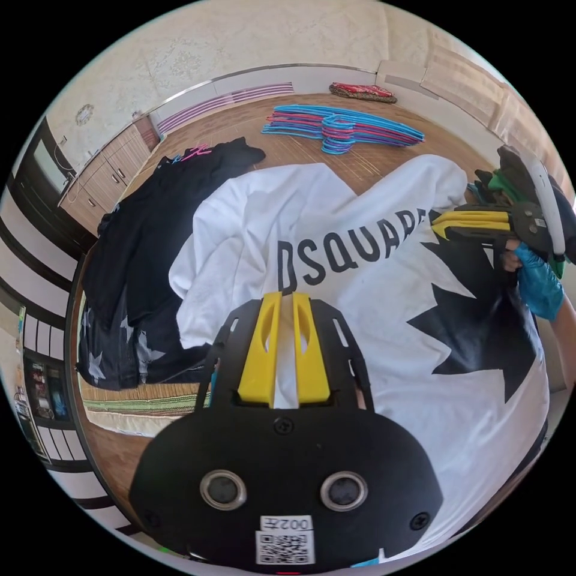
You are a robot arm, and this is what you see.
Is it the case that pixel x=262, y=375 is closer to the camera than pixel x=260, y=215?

Yep

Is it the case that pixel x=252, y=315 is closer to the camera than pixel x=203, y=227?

Yep

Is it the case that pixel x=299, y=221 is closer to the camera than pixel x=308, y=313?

Nope

